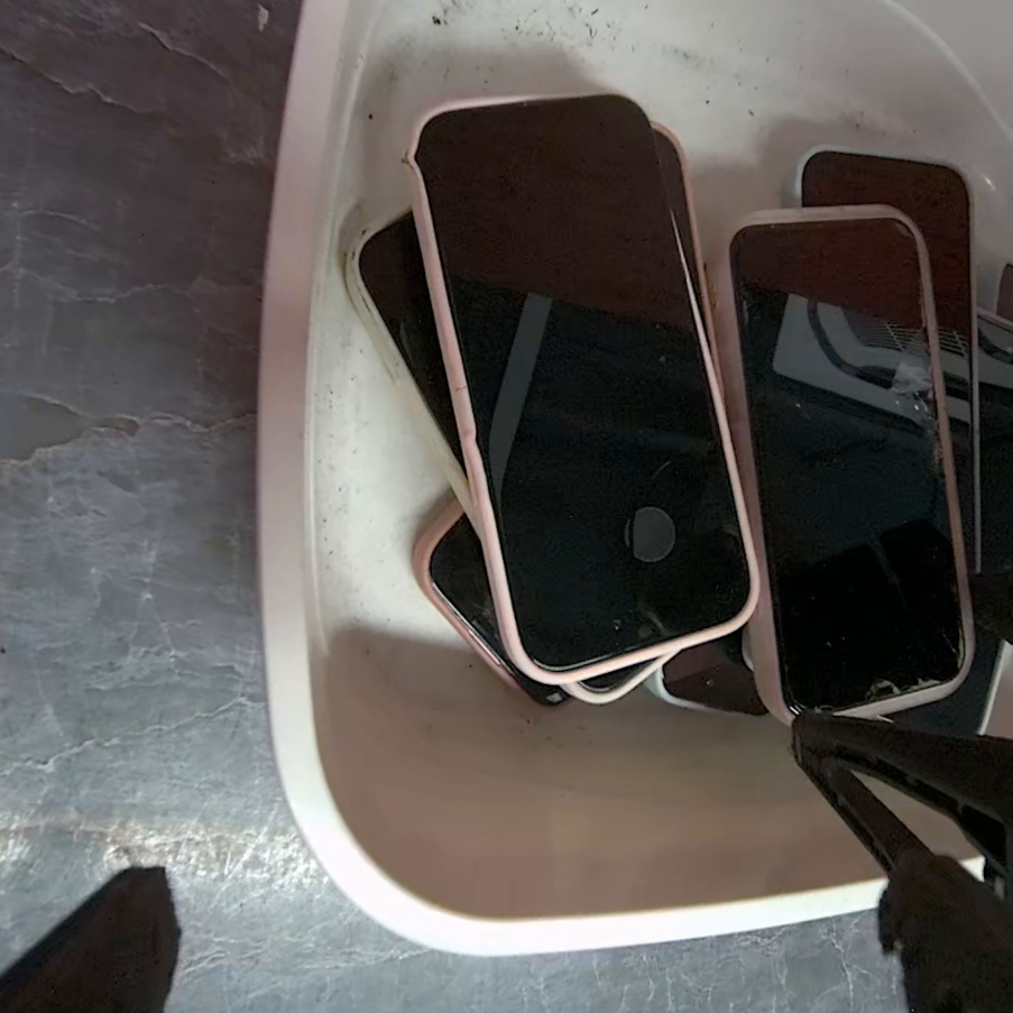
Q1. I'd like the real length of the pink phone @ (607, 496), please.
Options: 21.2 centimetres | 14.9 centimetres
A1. 14.9 centimetres

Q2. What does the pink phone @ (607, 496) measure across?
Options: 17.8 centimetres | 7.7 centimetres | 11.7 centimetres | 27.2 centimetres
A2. 7.7 centimetres

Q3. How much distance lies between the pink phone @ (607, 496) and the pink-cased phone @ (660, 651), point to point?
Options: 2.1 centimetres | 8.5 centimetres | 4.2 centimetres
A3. 4.2 centimetres

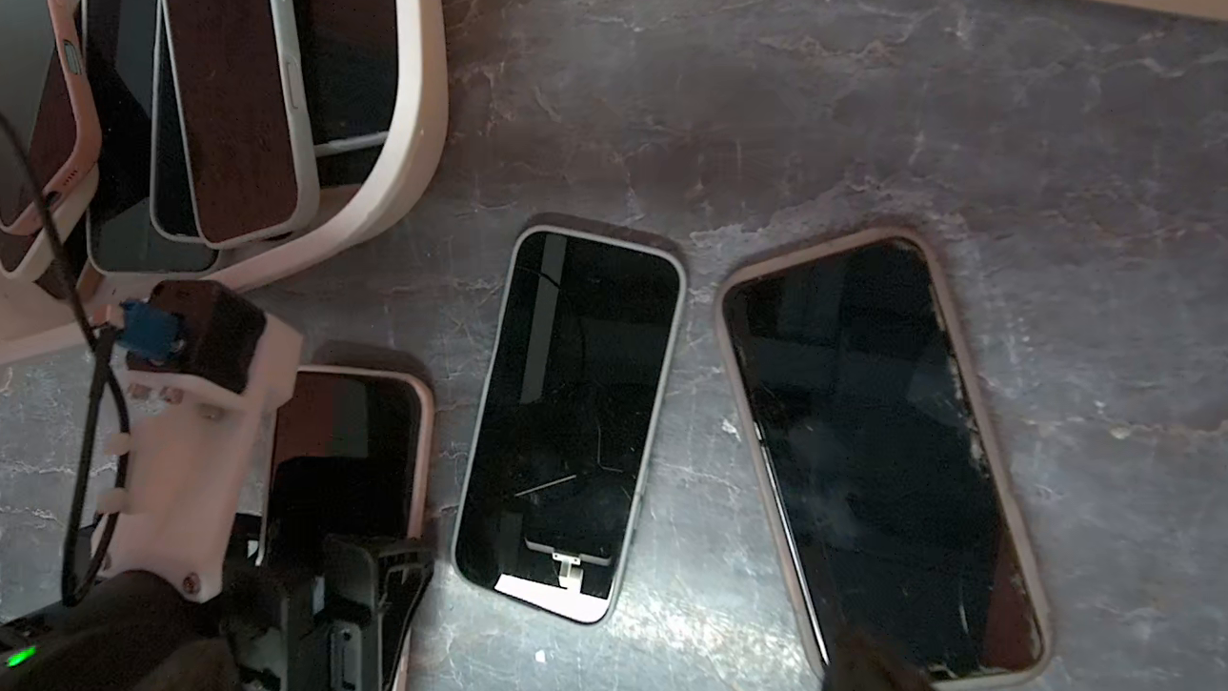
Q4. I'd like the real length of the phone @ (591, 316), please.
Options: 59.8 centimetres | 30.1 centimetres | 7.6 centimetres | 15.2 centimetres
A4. 15.2 centimetres

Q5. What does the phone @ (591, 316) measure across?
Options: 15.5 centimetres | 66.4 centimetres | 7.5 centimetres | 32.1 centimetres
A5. 7.5 centimetres

